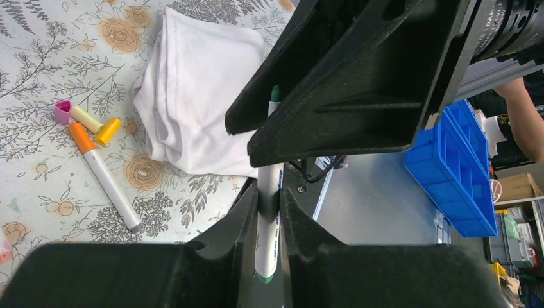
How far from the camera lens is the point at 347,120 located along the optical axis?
0.427 feet

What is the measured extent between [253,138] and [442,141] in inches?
30.97

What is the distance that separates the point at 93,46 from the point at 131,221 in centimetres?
20.1

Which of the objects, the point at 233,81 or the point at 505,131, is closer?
the point at 233,81

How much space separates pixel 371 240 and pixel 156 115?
16.99 inches

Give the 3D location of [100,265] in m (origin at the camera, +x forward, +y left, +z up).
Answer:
(0.033, 0.021, -0.013)

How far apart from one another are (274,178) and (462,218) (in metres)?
0.80

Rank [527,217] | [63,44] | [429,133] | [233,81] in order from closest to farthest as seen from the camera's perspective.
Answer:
[63,44] → [233,81] → [429,133] → [527,217]

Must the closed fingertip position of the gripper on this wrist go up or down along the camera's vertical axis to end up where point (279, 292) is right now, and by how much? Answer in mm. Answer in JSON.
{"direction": "down", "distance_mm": 158}

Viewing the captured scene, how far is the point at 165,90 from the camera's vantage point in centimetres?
32.5

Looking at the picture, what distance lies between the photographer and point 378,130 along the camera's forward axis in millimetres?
140

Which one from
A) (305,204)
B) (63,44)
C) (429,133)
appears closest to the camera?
(63,44)

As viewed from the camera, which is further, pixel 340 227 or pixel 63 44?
pixel 340 227

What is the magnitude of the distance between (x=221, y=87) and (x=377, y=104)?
0.28 meters

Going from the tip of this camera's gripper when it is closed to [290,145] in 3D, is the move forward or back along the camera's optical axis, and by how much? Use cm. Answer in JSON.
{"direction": "back", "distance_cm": 2.6}

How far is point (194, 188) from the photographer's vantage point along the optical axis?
13.11 inches

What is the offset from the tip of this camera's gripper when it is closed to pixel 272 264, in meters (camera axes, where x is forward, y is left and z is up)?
(0.005, -0.002, -0.041)

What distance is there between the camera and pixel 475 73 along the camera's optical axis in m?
0.62

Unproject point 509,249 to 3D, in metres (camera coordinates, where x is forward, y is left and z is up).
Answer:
(3.126, -2.706, -1.072)

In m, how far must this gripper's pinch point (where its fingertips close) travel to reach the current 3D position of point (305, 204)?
0.30

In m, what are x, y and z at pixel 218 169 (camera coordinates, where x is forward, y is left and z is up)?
(0.336, 0.067, -0.016)

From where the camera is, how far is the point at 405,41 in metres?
0.12

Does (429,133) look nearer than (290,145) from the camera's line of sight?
No

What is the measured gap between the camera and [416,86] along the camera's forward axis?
0.12 metres

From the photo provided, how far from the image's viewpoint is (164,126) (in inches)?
11.76

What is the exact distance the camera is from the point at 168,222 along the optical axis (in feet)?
0.99

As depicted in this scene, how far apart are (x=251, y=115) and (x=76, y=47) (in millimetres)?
271
